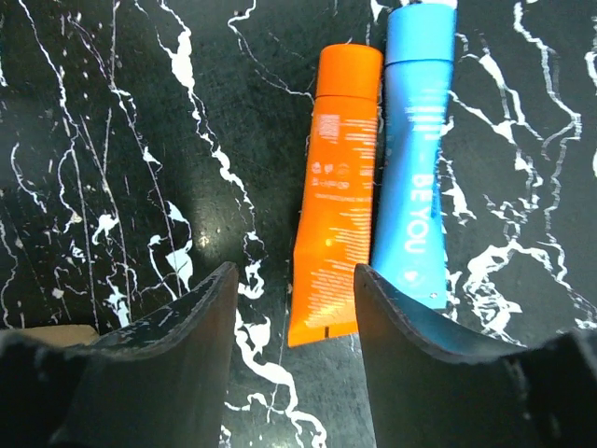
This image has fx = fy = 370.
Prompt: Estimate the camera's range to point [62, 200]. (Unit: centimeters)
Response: 20.7 cm

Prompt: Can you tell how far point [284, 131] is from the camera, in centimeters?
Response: 19.4 cm

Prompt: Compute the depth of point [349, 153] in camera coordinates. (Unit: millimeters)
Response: 170 mm

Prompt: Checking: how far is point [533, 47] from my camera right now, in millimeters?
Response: 180 mm

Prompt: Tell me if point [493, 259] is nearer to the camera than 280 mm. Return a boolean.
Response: True

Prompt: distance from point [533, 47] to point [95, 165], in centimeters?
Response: 23.8 cm

